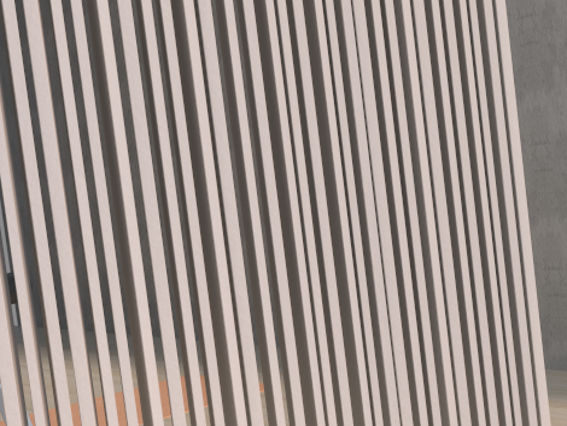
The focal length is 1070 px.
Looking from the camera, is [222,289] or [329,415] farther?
[329,415]

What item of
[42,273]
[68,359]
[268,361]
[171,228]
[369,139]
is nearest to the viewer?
[42,273]

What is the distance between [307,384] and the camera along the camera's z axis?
1426 mm

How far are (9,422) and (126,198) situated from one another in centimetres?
29

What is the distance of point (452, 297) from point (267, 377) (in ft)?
1.11

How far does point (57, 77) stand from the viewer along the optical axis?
292 inches

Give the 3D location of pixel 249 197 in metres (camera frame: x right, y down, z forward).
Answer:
(-0.04, -0.02, 1.36)

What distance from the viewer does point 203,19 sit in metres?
1.33

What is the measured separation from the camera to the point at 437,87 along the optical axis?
1596mm

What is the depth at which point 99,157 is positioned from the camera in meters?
1.22

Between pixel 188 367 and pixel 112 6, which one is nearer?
pixel 188 367

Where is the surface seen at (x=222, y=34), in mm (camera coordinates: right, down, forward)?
(-79, -230, 1387)

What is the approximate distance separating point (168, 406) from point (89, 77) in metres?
3.46

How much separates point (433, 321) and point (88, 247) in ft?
1.90

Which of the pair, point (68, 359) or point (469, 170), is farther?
point (68, 359)

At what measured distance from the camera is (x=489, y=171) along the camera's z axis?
1638 mm

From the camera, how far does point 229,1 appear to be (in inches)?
53.1

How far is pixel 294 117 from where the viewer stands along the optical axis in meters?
1.41

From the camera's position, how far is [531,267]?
1.68 metres

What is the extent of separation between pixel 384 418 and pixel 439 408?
0.09m

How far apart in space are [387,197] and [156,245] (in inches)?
16.2

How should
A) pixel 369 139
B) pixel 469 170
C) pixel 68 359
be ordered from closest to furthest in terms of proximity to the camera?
pixel 369 139, pixel 469 170, pixel 68 359

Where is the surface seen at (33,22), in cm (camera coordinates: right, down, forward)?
(-28, -21, 118)
